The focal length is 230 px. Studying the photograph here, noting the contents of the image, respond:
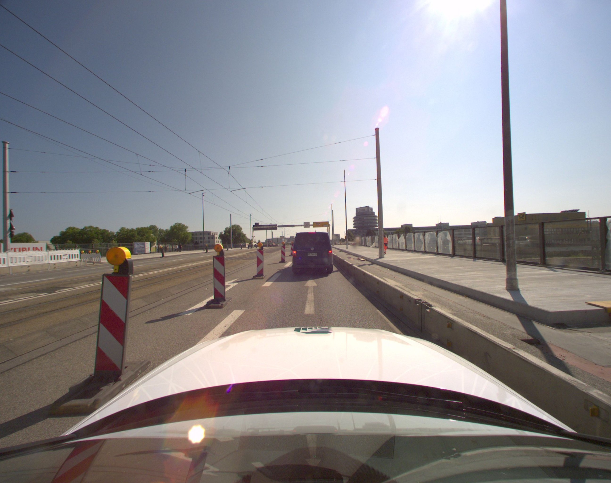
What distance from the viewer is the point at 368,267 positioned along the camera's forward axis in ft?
42.7

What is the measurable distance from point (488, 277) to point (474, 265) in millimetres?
3204

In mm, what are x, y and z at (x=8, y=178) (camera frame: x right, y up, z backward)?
(-23105, 4662, -17536)

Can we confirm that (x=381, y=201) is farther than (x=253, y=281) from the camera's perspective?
Yes

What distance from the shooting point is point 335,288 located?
7.48m

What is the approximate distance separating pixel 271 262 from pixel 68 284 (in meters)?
10.5

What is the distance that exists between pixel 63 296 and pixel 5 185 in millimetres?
20731

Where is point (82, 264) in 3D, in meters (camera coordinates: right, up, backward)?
(-19.07, -2.02, -19.19)

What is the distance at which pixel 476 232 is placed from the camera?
44.6 ft

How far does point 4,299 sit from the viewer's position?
603cm

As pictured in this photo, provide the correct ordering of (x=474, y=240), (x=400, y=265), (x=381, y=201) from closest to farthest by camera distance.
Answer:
(x=400, y=265) → (x=474, y=240) → (x=381, y=201)

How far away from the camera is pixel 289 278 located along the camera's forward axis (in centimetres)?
940

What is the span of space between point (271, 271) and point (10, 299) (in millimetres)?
8132

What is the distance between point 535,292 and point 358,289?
13.9ft

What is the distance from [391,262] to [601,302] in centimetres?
922

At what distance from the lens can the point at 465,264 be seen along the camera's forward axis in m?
10.9

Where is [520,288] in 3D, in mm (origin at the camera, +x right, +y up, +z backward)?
(5564, -1251, -6037)

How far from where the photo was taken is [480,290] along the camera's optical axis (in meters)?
6.06

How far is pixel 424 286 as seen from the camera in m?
7.85

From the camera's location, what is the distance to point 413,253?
18849 millimetres

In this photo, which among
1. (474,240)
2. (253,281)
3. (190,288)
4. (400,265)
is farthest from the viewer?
(474,240)

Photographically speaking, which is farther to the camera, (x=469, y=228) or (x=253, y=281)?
(x=469, y=228)

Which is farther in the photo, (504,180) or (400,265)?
(400,265)
